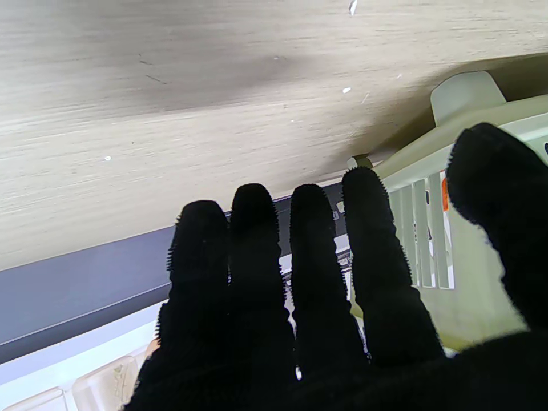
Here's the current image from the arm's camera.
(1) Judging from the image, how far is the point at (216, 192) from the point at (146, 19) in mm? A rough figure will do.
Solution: 276 mm
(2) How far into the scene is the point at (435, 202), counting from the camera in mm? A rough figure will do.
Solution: 250 mm
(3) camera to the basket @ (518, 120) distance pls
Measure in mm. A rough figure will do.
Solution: 192 mm
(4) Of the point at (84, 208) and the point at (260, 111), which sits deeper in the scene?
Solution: the point at (84, 208)
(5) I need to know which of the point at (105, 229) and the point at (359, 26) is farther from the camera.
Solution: the point at (105, 229)
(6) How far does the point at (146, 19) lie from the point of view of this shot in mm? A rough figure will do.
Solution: 109 mm
